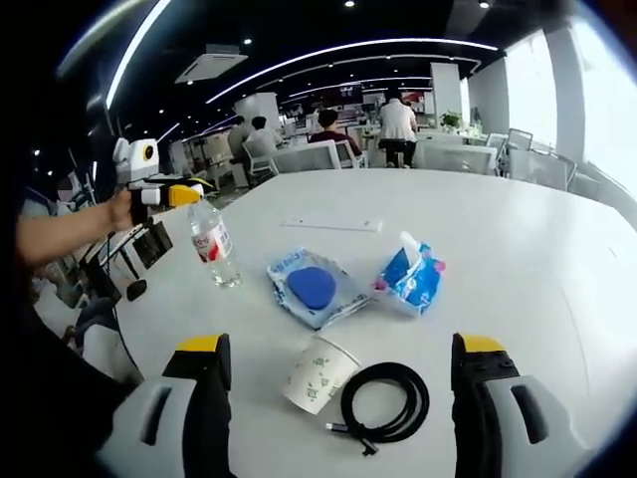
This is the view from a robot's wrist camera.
Please report the distance between the lens and the spot at x=320, y=277. I need it in mm.

~401mm.

Please report the distance between the lens and the spot at x=394, y=159. I need it in mm.

~2576mm.

Please report the distance between the lens and the spot at x=327, y=392. I need it in mm.

~187mm.

Please report the distance between the lens and the spot at x=370, y=337. I need it in mm.

~292mm.

Please report the distance between the lens and the spot at x=226, y=180. I need it in mm.

~4333mm.

